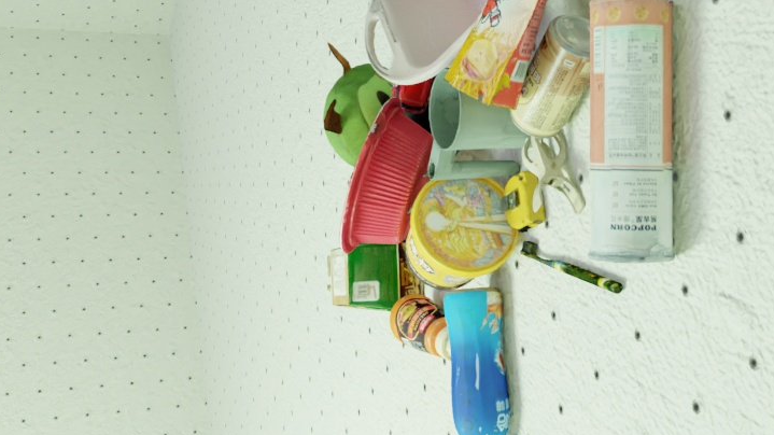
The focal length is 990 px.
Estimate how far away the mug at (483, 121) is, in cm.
103.6
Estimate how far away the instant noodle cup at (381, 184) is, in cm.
115.7
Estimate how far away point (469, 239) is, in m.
1.045
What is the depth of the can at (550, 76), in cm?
94.0
